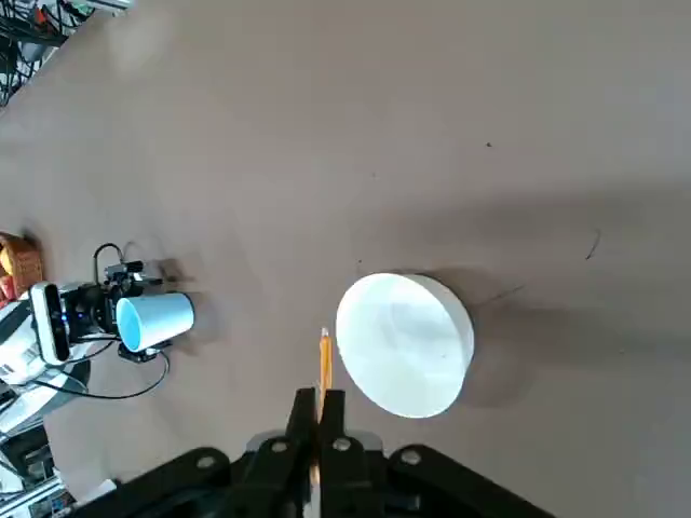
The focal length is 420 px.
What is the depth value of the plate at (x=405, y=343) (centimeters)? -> It's about 37.1 centimeters away.
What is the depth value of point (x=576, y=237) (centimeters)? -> It's about 27.4 centimeters away.
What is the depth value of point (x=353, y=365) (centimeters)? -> It's about 36.8 centimeters away.
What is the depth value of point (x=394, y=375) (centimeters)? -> It's about 36.6 centimeters away.
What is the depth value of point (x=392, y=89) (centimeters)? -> It's about 33.6 centimeters away.
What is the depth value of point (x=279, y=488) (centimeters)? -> It's about 8.8 centimeters away.
